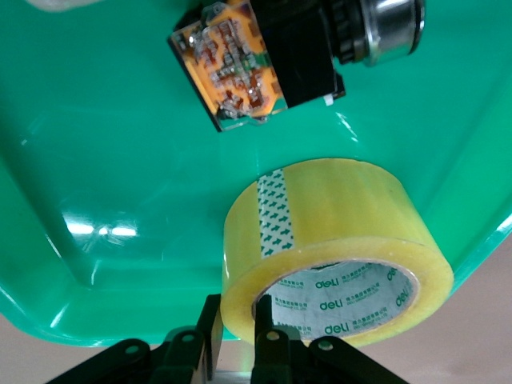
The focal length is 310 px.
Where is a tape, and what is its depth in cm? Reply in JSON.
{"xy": [328, 236], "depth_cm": 11.5}
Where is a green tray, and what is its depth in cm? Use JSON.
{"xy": [122, 180], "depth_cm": 14.7}
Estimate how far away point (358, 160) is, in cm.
14.9
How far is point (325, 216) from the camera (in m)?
0.12
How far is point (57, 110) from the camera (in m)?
0.12
